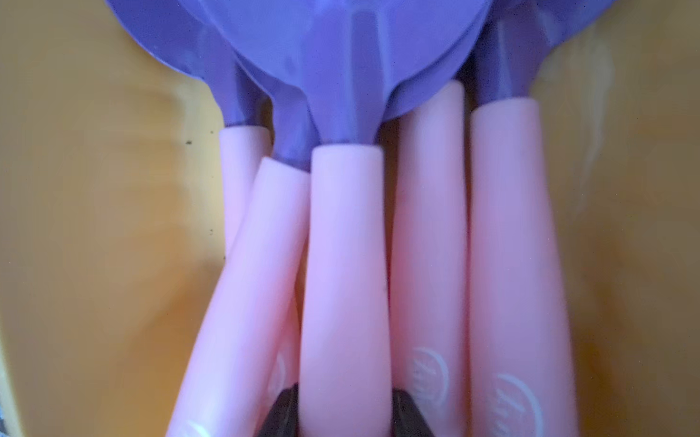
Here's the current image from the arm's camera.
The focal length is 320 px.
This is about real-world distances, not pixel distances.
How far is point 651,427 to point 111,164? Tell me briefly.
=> Looks like 15.3 centimeters.
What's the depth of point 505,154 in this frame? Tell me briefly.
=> 8.2 centimeters or so.
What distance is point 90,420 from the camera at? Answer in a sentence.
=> The camera is 9.3 centimeters from point 90,420.
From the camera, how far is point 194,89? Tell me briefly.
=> Maybe 11.8 centimeters.
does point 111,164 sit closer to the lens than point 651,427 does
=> No.
